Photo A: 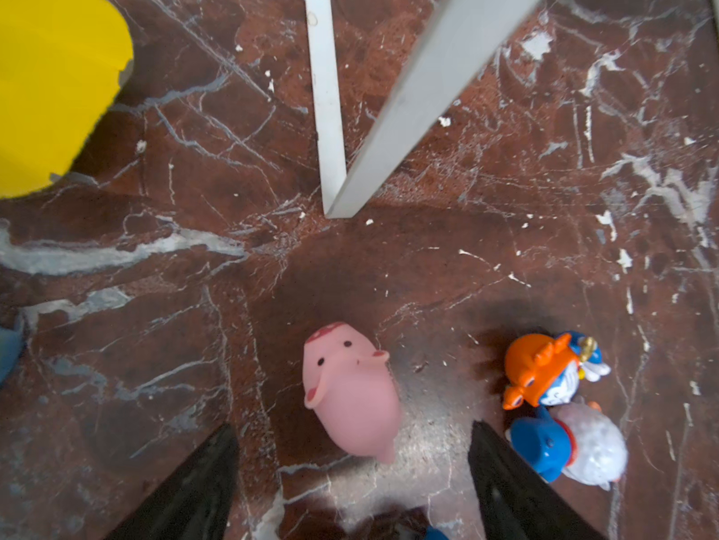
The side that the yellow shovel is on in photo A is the left.
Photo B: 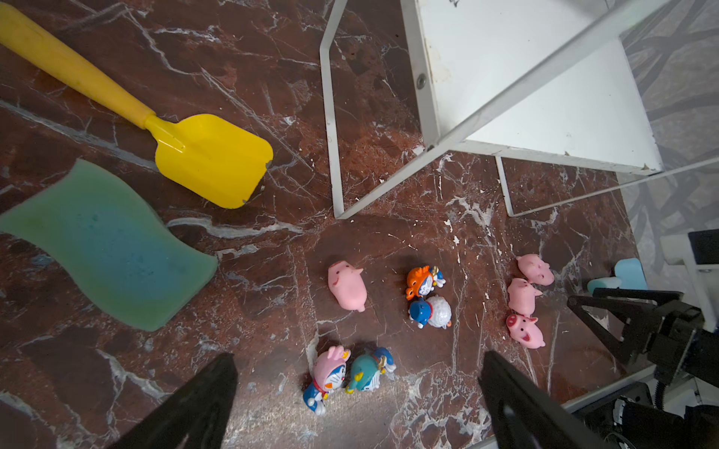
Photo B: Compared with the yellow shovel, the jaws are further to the right in the image.
